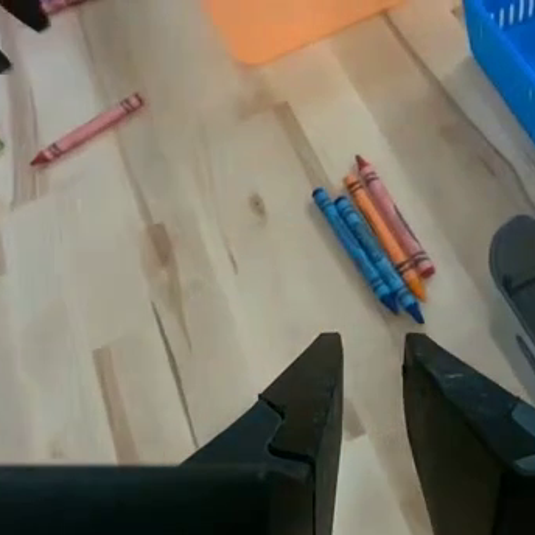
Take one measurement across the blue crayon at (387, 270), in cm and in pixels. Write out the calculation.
True size: about 8.9 cm
Edges: (339, 198), (422, 322)
Apparent size = sqrt((422 - 339)^2 + (322 - 198)^2) = 149 px
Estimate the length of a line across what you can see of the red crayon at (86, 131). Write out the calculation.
True size: about 9.0 cm
Edges: (34, 164), (141, 98)
Apparent size = sqrt((141 - 34)^2 + (164 - 98)^2) = 126 px
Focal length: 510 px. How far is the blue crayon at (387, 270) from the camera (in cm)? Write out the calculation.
Depth = focal length * true size / apparent size = 510 * 8.9 / 149 = 30.5 cm
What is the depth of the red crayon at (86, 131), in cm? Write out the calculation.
Depth = focal length * true size / apparent size = 510 * 9.0 / 126 = 36.4 cm
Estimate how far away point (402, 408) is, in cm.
26.1
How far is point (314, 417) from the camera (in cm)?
6.9
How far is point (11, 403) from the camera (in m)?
0.297
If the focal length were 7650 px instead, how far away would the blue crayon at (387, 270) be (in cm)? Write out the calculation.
Depth = focal length * true size / apparent size = 7650 * 8.9 / 149 = 456.9 cm
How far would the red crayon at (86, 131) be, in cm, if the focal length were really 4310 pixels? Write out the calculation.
Depth = focal length * true size / apparent size = 4310 * 9.0 / 126 = 307.9 cm
